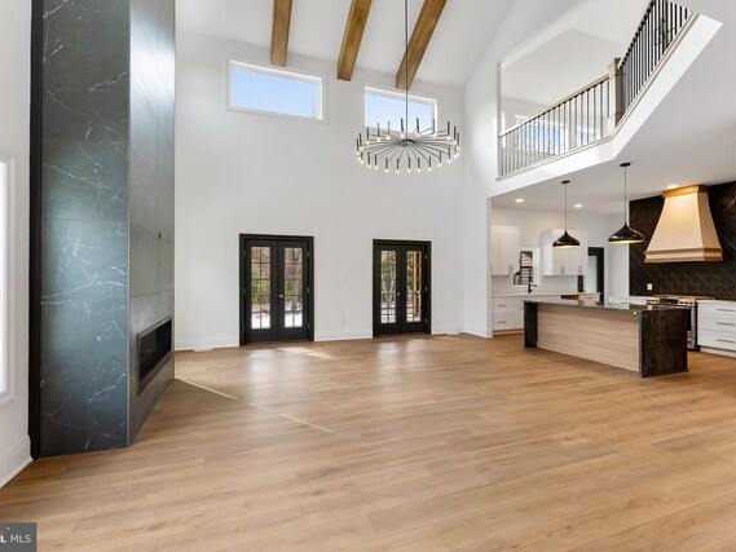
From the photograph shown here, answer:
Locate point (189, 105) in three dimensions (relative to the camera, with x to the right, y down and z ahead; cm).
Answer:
(-310, -296, 646)

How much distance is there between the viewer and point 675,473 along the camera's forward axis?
2.49 m

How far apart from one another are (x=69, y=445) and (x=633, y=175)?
7.78 m

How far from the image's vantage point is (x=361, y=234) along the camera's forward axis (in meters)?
7.63

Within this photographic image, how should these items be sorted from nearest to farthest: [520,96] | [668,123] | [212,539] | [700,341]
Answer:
[212,539] → [668,123] → [700,341] → [520,96]

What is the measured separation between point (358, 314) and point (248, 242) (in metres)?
2.56

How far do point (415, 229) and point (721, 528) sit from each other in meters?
6.59

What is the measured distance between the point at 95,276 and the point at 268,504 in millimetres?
1994

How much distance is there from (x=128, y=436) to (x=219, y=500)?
115 cm

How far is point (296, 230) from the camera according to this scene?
23.4 ft

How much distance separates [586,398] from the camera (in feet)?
13.0

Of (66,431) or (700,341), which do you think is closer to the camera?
(66,431)

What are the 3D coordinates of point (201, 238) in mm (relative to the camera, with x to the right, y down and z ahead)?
(-2921, -657, 6522)

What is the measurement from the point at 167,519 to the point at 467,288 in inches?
287

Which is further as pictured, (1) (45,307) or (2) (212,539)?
(1) (45,307)

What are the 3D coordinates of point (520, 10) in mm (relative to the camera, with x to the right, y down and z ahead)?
(2842, -4950, 7080)

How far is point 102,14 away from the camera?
108 inches

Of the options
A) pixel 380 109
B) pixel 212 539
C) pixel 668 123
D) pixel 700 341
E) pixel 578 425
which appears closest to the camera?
pixel 212 539

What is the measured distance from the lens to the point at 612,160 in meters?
5.31

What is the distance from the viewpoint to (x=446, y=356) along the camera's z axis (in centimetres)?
603

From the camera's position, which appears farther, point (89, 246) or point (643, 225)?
point (643, 225)

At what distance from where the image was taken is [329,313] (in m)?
7.38

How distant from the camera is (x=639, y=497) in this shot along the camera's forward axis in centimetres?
222
